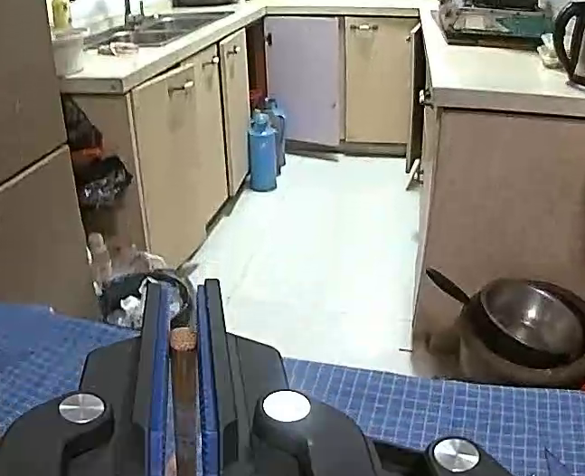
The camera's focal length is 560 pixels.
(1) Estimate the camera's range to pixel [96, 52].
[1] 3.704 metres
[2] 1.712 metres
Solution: 2
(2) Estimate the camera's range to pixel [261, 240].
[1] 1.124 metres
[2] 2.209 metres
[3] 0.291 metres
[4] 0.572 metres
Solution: 2
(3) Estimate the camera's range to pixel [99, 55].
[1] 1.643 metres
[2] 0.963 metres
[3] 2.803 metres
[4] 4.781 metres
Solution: 1
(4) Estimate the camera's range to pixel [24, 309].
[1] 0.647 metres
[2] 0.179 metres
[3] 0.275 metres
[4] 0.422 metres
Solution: 1
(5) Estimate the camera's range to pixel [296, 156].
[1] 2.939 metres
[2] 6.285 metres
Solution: 1
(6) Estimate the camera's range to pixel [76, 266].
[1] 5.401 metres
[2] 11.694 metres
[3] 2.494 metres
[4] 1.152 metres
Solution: 4
